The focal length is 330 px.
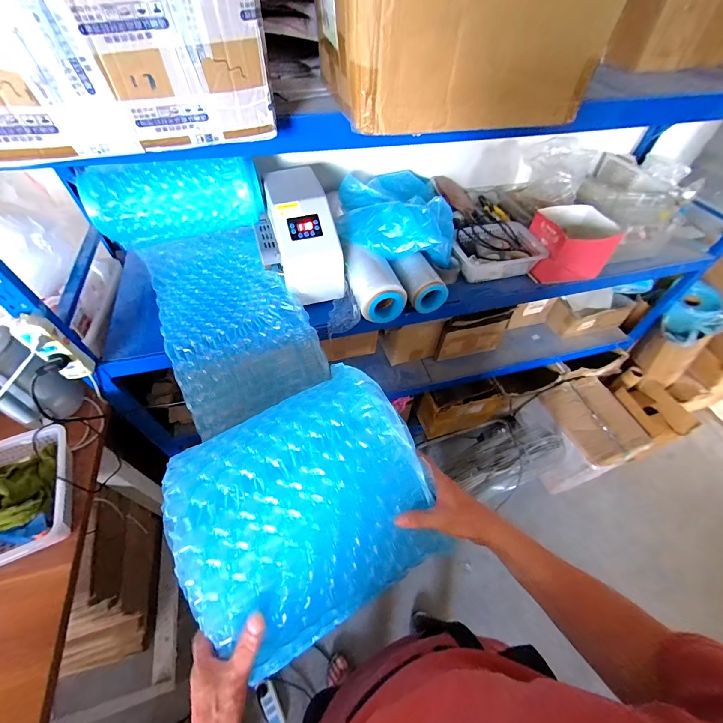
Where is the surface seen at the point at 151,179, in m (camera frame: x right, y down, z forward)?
(-0.500, -0.433, 0.797)

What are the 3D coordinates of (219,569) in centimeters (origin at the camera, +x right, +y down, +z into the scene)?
(-17.7, 26.1, 41.9)

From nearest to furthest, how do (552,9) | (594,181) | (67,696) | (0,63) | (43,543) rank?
(0,63)
(552,9)
(43,543)
(67,696)
(594,181)

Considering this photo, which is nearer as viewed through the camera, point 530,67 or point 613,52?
point 530,67

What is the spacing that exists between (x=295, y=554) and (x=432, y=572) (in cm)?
114.3

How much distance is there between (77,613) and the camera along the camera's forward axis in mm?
867

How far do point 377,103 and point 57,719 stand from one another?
5.844ft

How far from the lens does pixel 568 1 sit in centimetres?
41.6

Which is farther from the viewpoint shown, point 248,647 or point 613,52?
point 613,52

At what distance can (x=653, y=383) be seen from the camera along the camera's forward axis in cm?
150.2

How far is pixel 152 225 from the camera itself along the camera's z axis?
83.9 centimetres

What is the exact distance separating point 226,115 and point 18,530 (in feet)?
2.768

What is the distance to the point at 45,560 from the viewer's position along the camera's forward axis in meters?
0.673

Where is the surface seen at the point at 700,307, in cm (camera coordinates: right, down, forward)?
(134.2, -21.3, 132.4)

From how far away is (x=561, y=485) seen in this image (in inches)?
56.65

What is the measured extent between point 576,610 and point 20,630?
0.937 meters

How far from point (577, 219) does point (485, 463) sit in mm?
914

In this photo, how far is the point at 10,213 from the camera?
835 millimetres

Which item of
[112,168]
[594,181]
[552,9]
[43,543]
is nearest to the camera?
[552,9]

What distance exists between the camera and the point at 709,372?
4.864ft

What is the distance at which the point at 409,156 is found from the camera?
1.366m

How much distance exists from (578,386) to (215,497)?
1.493 meters
